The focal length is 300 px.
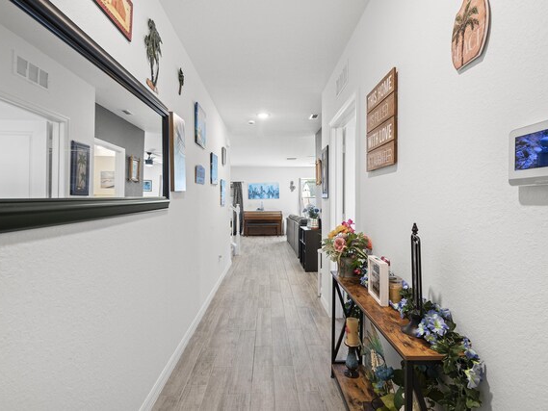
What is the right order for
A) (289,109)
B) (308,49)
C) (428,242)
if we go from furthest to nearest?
(289,109) → (308,49) → (428,242)

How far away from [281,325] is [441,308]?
77.9 inches

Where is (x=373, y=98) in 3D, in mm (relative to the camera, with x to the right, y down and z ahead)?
(593, -642, 1800)

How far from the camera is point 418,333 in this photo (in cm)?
102

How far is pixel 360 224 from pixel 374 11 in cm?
136

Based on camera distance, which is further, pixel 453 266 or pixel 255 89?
pixel 255 89

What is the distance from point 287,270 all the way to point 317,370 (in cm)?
302

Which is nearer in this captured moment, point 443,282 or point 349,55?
point 443,282

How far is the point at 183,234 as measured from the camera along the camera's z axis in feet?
7.88

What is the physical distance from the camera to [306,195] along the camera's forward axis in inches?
463

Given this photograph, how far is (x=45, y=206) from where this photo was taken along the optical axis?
81 centimetres

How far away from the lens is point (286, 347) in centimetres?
243

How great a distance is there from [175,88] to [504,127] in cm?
208

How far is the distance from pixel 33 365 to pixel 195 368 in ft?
4.89

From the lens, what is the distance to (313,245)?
5015 millimetres

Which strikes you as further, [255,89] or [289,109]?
[289,109]

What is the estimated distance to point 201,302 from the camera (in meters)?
3.05

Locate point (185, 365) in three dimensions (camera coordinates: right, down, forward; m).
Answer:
(-0.65, 1.17, 2.15)

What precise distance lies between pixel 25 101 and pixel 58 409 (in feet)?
3.05

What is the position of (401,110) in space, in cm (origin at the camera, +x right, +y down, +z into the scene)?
(62, -47, 147)

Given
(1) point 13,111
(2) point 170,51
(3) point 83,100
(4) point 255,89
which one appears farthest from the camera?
(4) point 255,89

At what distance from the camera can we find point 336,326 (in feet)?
9.45

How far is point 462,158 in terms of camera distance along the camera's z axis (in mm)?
999
